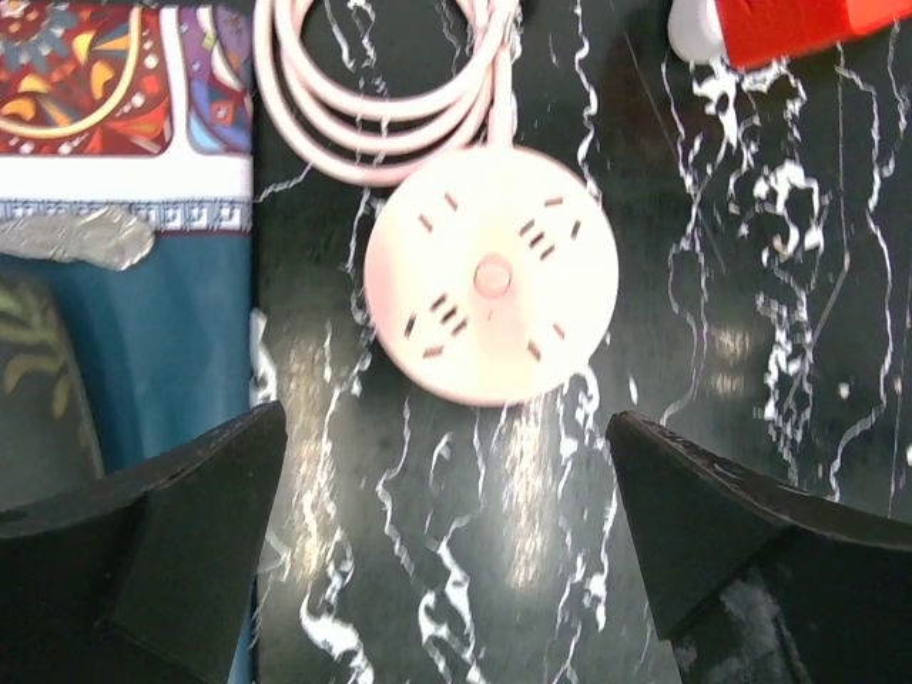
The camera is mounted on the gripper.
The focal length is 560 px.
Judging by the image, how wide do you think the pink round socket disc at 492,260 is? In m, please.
Just about 0.099 m.
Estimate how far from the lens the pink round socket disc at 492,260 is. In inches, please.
Its depth is about 8.5 in.
